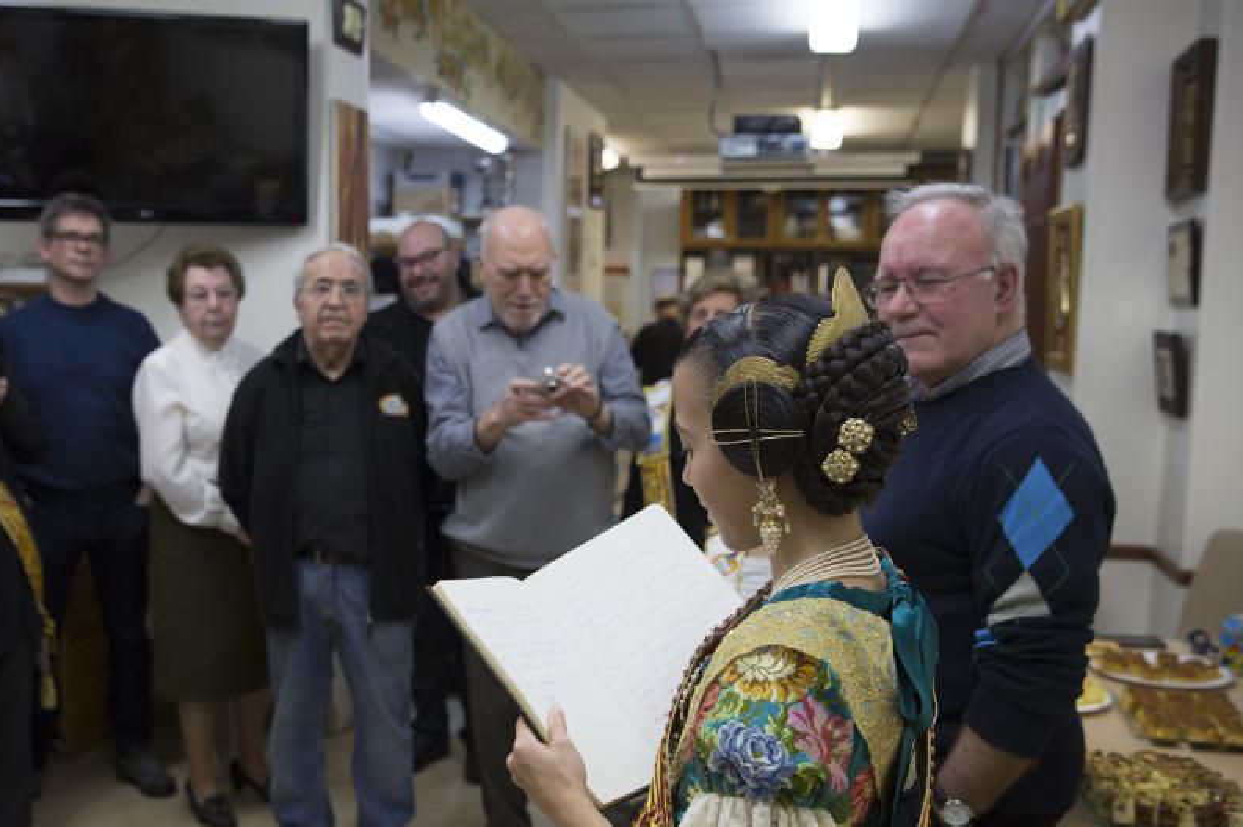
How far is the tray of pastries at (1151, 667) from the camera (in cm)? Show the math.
Opposite edges: (1088, 658), (1233, 676)
True size ≈ 31.8 cm
Apparent size = sqrt((1233 - 1088)^2 + (676 - 658)^2) = 146 px
Focal length ≈ 1290 px
Distance from the camera = focal length * true size / apparent size = 1290 * 31.8 / 146 = 281.0 cm
